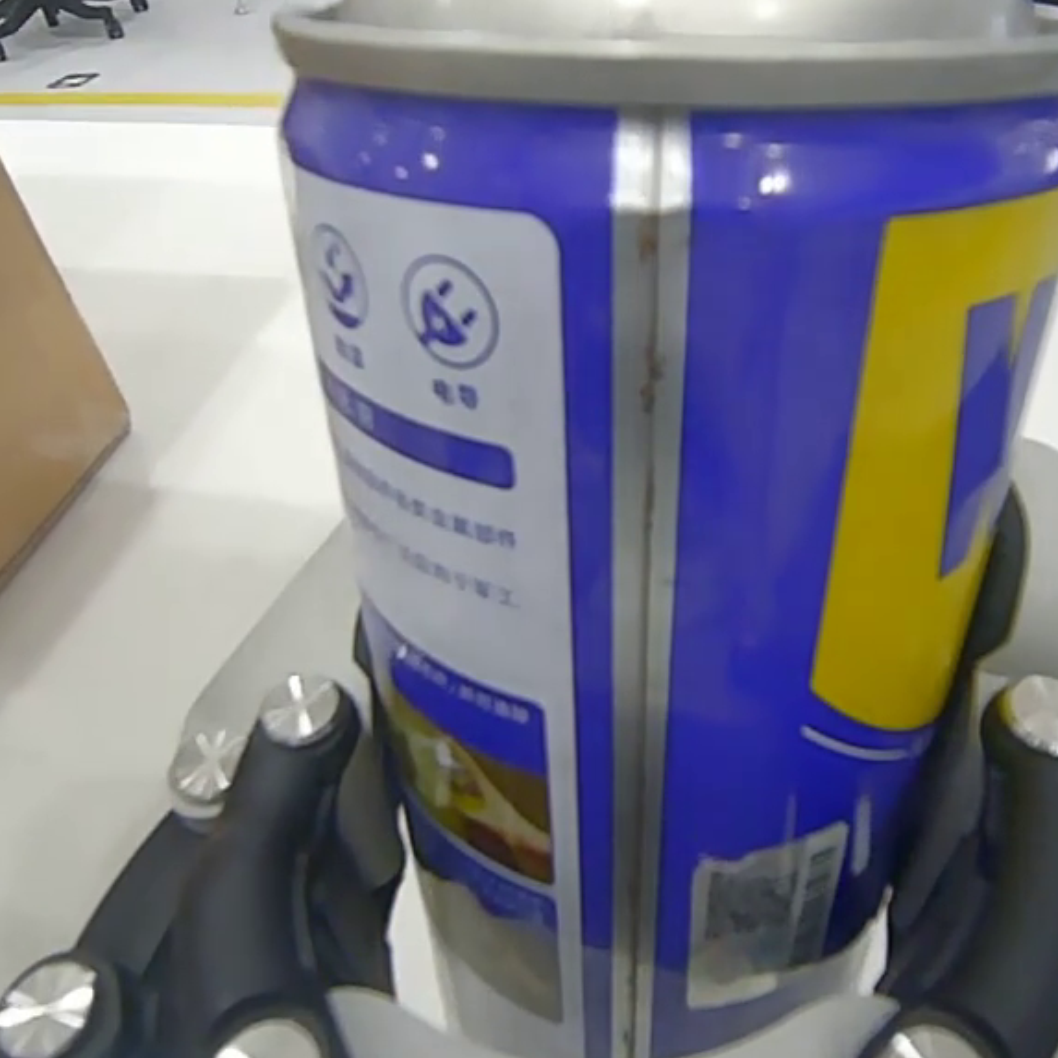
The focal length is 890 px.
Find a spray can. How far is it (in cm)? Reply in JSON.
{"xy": [689, 181], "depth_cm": 5.4}
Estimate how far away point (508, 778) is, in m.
0.082
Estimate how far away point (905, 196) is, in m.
0.055
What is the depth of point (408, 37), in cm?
5.7
